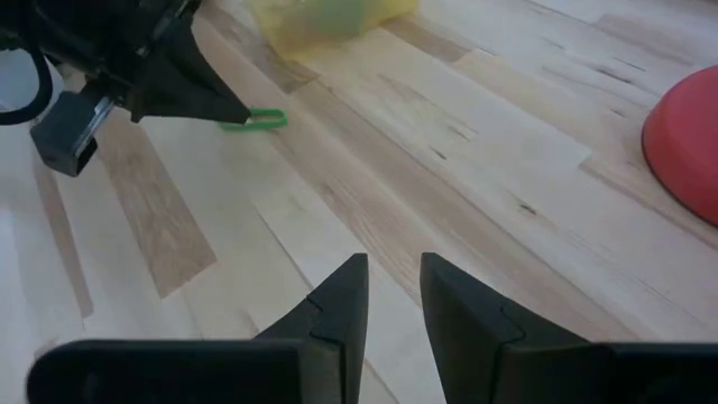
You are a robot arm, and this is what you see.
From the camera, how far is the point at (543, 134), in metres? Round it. Approx. 0.28m
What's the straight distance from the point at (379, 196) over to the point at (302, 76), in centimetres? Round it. Approx. 17cm
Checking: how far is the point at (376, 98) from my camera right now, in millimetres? Approx. 335mm
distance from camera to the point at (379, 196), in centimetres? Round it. Approx. 28cm
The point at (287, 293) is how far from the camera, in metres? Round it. Approx. 0.25m
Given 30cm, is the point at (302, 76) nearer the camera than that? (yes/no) No
